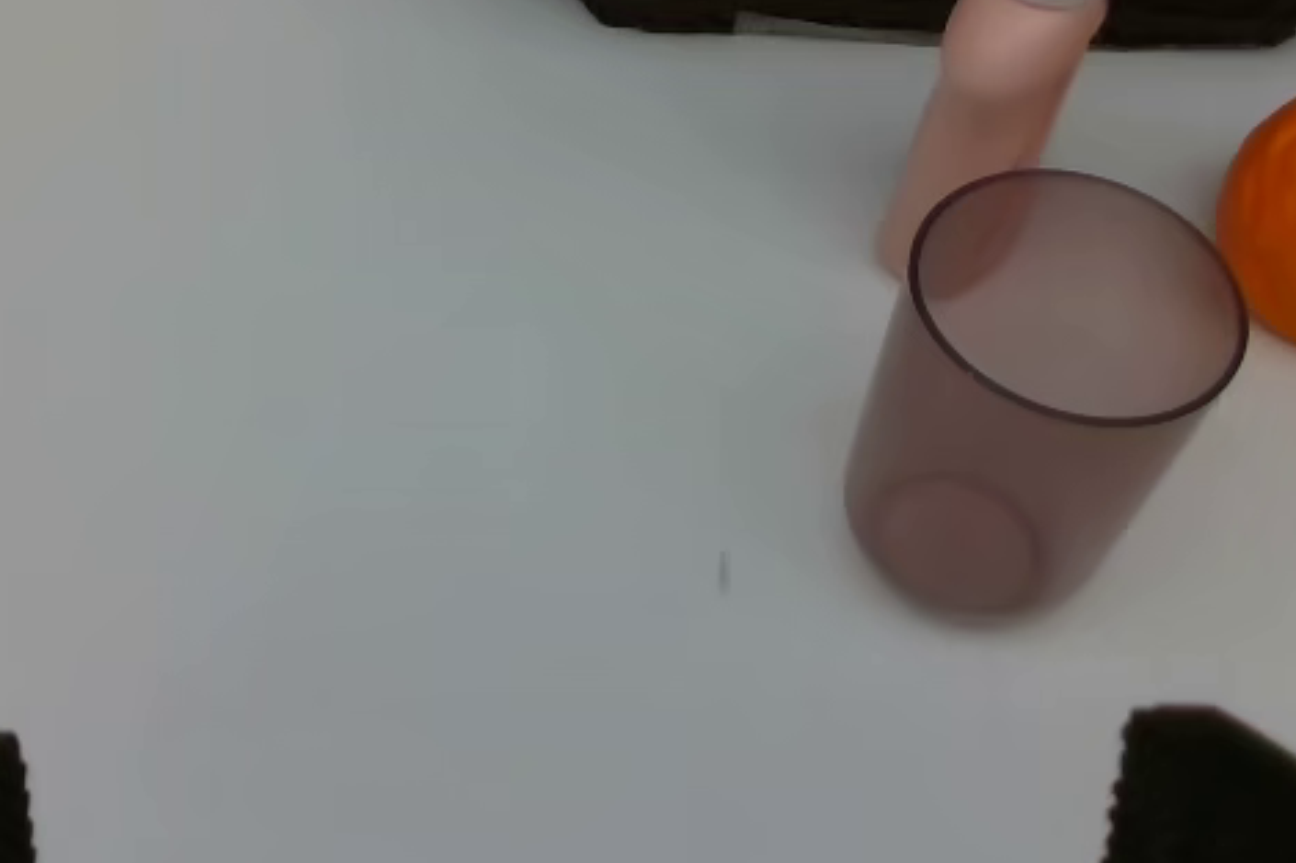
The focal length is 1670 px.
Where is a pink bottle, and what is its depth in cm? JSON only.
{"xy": [999, 78], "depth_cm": 41.1}
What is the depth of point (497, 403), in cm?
44.3
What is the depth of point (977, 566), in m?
0.384
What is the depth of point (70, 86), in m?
0.500
